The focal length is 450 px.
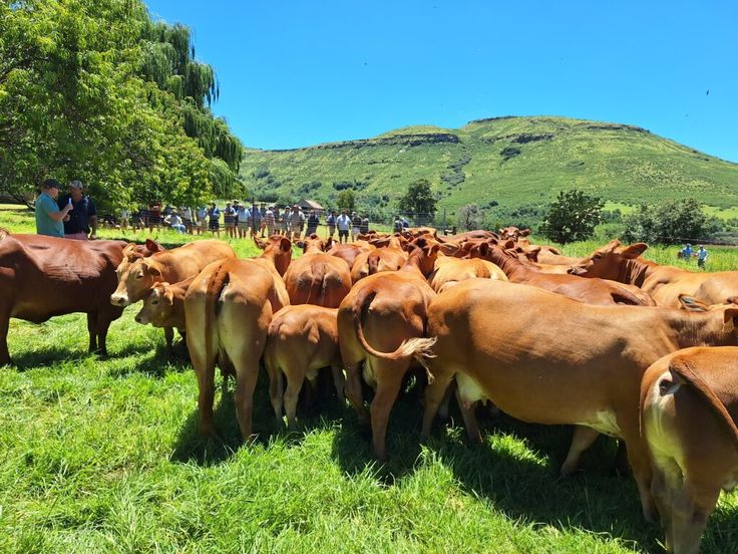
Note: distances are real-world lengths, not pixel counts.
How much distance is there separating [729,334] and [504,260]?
4.04 metres

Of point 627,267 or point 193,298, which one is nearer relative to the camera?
point 193,298

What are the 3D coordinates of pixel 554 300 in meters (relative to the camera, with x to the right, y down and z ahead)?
(1.49, 0.19, 3.63)

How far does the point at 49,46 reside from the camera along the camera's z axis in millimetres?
10508

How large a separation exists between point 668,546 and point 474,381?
5.34 feet

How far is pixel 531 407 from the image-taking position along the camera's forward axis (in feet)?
11.4

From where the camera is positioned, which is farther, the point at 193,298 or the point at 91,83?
the point at 91,83

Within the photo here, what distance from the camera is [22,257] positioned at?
5.73 m

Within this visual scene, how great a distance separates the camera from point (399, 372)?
3.92 metres

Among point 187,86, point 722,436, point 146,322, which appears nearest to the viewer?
point 722,436

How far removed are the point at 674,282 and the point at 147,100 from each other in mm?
21161

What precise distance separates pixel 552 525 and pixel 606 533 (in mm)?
335

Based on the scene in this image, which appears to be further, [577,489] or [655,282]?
[655,282]

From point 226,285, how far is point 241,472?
1553 mm

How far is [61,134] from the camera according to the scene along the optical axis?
37.4ft

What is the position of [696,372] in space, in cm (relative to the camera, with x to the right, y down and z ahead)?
(181, 53, 251)

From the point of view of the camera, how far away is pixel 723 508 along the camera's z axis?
3.38 m

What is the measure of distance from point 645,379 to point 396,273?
2607mm

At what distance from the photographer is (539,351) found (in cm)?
339

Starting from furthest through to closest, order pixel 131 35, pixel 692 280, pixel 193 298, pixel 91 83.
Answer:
pixel 131 35, pixel 91 83, pixel 692 280, pixel 193 298

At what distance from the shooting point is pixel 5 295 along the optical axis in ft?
18.3

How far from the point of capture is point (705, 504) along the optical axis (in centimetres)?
256

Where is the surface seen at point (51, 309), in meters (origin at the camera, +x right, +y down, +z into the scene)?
(-4.21, 0.43, 6.00)
